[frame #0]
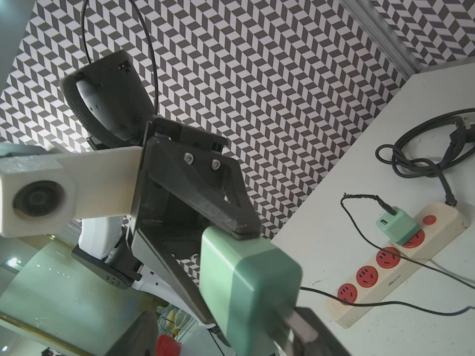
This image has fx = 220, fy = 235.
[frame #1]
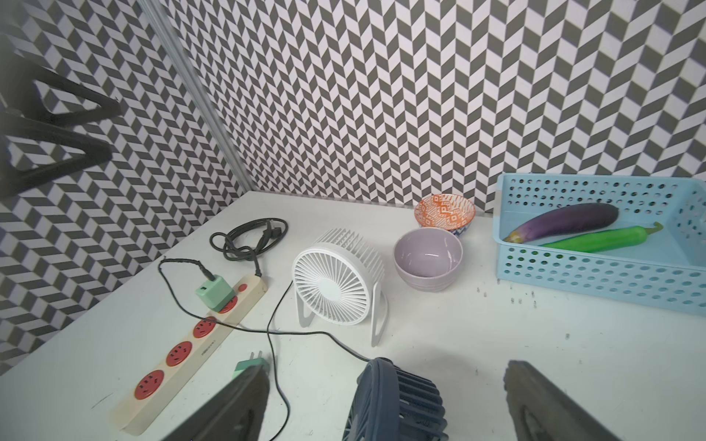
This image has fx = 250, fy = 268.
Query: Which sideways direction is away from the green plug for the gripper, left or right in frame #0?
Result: left
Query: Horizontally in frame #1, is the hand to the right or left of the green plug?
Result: right
